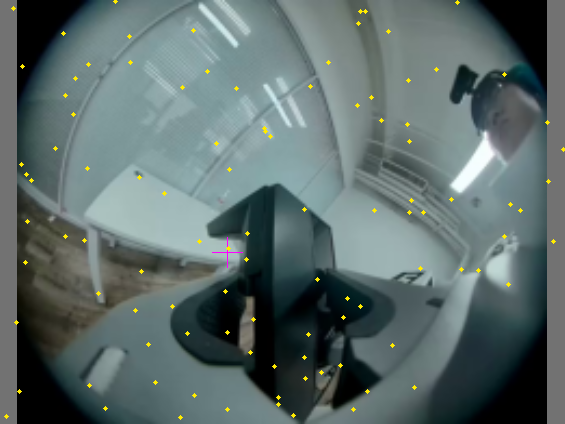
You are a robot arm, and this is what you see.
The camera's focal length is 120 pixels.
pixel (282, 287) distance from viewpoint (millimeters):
84
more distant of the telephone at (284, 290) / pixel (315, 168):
pixel (315, 168)
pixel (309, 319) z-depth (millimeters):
88
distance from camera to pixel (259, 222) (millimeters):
101
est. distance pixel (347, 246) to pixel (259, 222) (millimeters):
2629
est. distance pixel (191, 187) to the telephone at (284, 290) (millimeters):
1145
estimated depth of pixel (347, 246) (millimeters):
2282
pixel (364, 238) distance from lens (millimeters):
2226
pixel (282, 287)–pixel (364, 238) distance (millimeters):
2742
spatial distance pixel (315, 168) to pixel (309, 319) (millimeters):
1806
